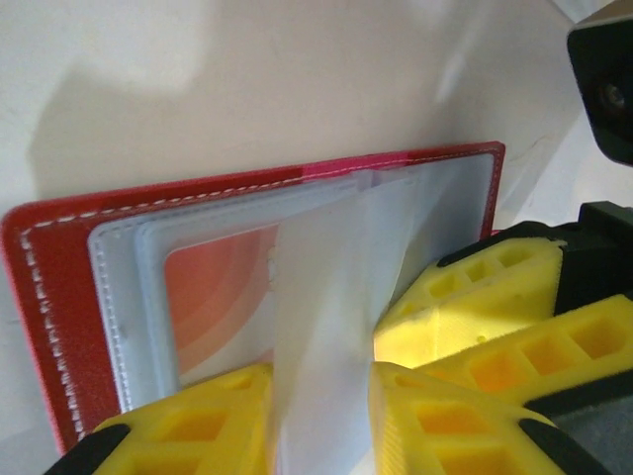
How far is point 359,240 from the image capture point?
0.370 feet

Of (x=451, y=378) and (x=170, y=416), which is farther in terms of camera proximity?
(x=451, y=378)

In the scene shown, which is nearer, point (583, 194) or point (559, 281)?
point (559, 281)

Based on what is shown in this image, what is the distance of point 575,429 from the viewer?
76 mm

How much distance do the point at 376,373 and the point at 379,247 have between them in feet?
0.147

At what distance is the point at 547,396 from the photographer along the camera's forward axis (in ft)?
0.258

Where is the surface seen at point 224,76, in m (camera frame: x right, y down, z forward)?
(-0.019, -0.033, 0.079)

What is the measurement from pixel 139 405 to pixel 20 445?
2.2cm

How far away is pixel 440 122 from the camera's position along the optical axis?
0.431ft

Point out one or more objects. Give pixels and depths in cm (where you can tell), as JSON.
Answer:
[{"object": "credit card", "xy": [223, 292], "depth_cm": 8.4}, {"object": "clear sleeve", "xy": [316, 287]}]

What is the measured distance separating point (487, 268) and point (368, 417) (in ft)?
0.225

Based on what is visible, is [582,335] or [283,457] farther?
[283,457]

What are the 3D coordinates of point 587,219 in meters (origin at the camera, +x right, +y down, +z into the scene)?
(0.090, -0.006, 0.128)

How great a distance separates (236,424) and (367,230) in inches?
2.60

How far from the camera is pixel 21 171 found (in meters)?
0.062

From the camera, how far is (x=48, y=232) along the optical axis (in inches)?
2.48

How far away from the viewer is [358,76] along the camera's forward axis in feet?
0.334

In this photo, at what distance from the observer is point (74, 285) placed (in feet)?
0.219
